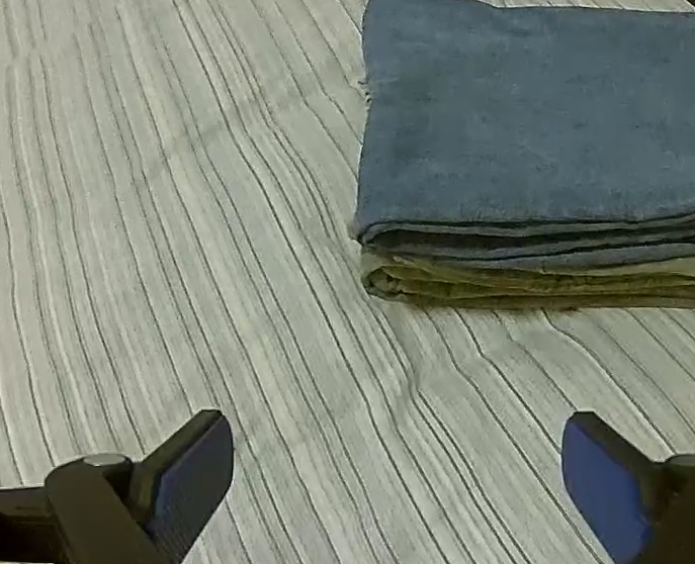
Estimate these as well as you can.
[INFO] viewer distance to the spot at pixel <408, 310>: 524 mm
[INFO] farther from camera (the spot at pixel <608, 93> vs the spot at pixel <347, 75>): The spot at pixel <347, 75>
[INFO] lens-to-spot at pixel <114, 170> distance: 631 mm
